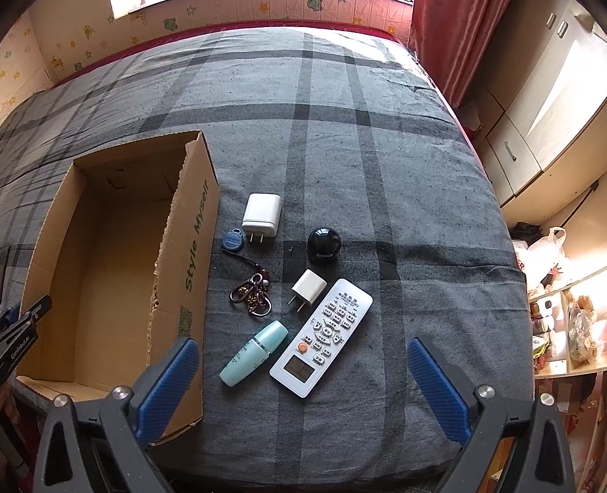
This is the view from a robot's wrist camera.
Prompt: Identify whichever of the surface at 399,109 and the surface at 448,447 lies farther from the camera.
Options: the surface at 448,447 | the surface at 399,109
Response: the surface at 399,109

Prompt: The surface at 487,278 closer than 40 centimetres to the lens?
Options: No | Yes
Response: Yes

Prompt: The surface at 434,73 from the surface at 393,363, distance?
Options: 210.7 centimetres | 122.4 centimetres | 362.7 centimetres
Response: 122.4 centimetres

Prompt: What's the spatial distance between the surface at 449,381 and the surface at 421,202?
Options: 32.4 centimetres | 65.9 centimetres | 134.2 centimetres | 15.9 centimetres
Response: 32.4 centimetres

